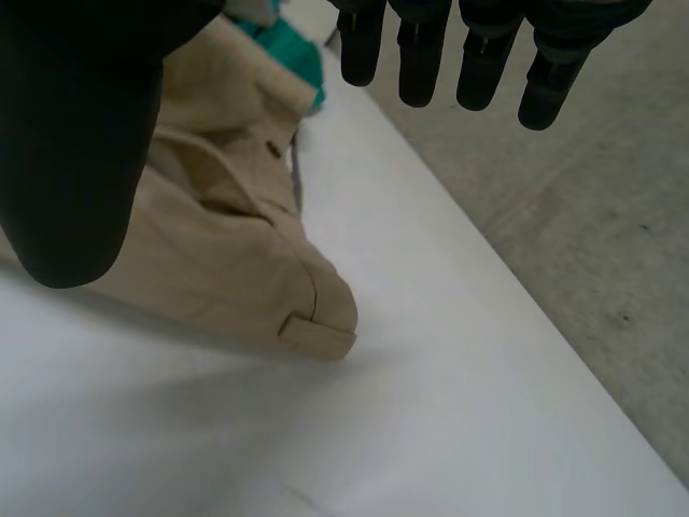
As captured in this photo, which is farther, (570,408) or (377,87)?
(377,87)

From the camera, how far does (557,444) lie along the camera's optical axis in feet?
1.22

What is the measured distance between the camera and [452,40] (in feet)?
2.41

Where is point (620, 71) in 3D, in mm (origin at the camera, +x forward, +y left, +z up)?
(560, -373, 244)

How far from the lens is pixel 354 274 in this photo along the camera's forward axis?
34.9 cm

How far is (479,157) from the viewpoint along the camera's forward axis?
695 millimetres

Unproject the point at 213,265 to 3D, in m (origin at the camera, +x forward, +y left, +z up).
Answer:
(0.206, 0.062, -0.005)

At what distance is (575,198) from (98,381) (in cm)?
61.5

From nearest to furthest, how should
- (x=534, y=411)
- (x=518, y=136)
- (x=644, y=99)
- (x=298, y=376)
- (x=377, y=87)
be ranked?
(x=298, y=376)
(x=534, y=411)
(x=644, y=99)
(x=518, y=136)
(x=377, y=87)

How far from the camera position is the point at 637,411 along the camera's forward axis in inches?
20.99

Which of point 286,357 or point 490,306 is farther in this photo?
point 490,306

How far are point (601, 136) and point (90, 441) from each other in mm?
655

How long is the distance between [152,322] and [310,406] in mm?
95

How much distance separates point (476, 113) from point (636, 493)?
1.813 ft

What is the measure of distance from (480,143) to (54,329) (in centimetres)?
65.9

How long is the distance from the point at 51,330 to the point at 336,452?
0.15 meters

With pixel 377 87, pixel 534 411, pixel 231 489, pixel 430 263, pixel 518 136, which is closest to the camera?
pixel 231 489

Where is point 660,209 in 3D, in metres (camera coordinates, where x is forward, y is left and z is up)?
(0.526, -0.401, 0.057)

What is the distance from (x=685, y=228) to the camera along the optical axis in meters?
0.51

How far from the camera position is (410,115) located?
0.79m

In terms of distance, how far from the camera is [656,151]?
1.742 feet

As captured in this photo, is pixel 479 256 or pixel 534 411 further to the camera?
pixel 479 256

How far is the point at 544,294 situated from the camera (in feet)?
2.02
